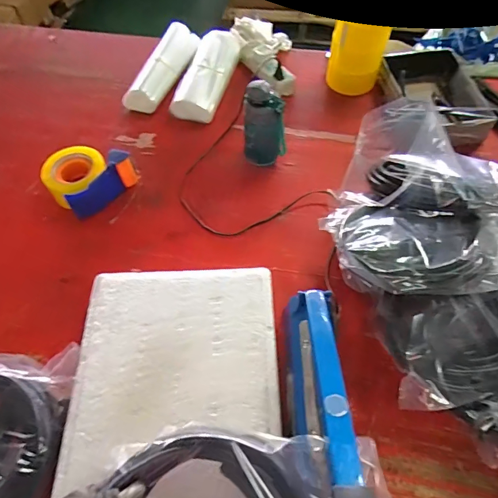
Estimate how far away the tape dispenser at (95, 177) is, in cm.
78.8
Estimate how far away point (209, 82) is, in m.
0.887
